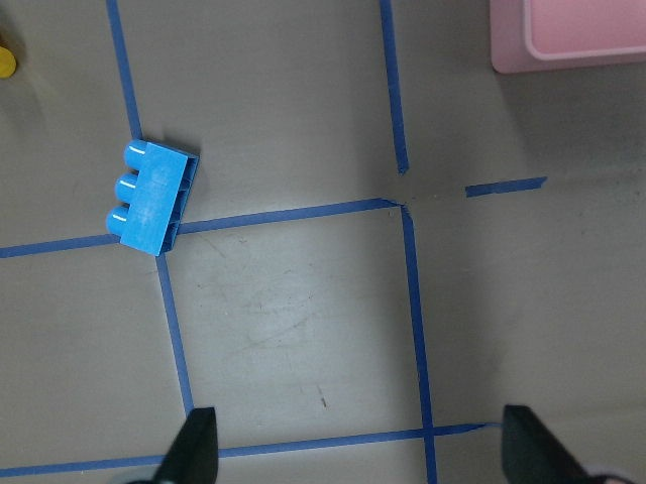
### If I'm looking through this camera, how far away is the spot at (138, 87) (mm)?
approximately 426 mm

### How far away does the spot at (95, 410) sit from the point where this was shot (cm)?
approximately 48.4 cm

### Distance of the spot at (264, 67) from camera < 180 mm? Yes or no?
no

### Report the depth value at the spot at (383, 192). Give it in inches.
approximately 17.1 in

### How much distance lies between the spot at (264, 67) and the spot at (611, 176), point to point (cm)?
approximately 32.9 cm

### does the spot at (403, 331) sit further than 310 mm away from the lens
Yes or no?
yes

